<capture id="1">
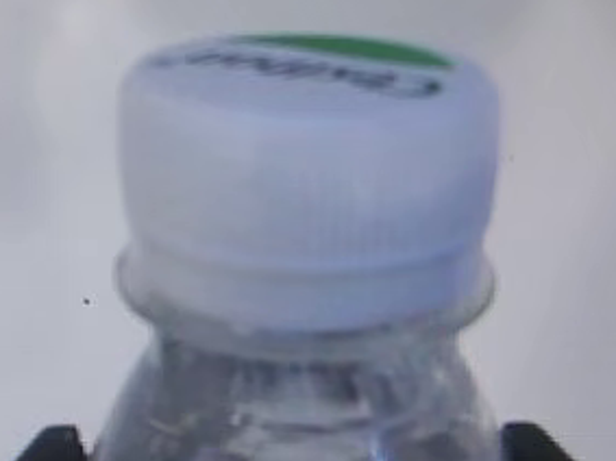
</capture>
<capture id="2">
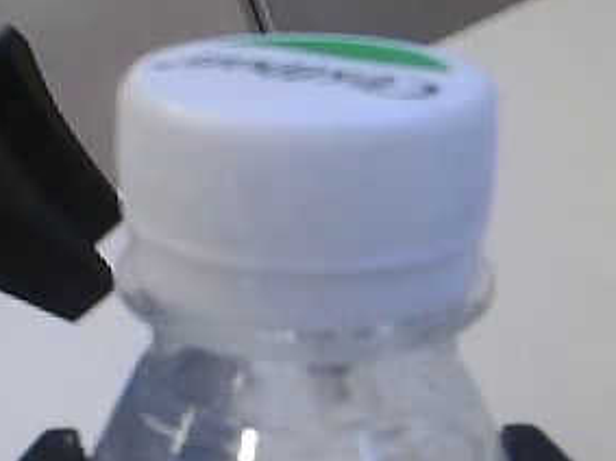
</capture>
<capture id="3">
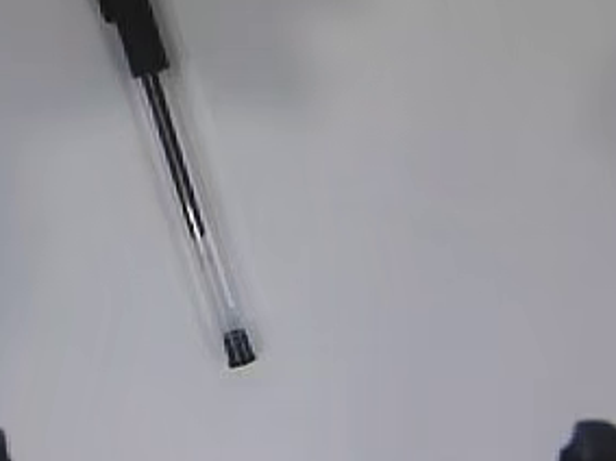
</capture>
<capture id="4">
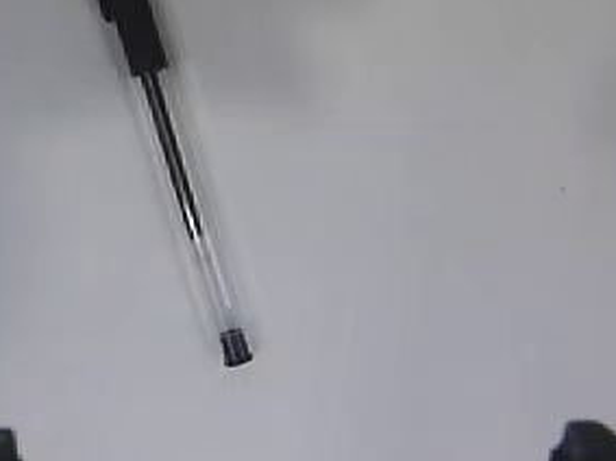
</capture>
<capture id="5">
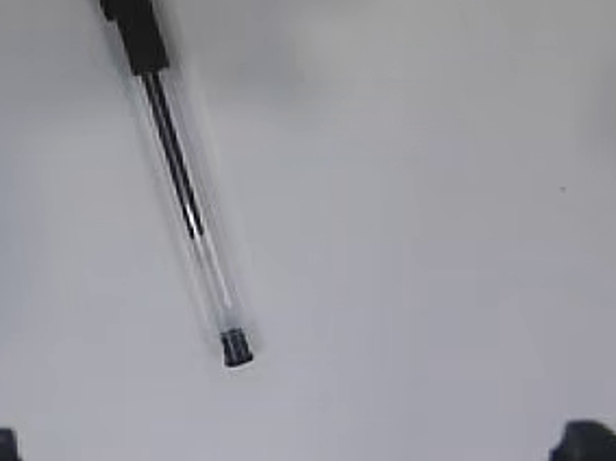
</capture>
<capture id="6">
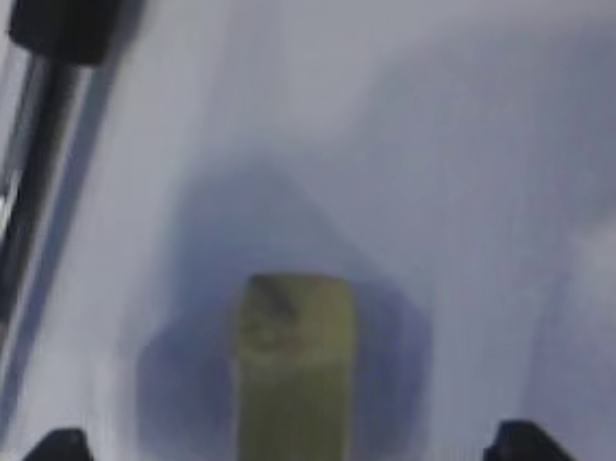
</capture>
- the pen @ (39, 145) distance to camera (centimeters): 11.6
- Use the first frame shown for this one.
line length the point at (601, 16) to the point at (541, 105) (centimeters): 2.7
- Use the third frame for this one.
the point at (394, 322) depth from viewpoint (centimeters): 30.4
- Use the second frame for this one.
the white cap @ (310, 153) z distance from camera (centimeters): 8.5
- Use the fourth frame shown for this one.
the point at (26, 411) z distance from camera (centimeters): 28.7
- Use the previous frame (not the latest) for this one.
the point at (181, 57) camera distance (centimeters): 29.1
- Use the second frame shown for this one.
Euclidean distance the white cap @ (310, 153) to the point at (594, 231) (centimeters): 56.4
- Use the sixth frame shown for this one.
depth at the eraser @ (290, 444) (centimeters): 10.8
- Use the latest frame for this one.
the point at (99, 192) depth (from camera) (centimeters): 12.1
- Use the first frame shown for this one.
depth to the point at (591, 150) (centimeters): 27.8
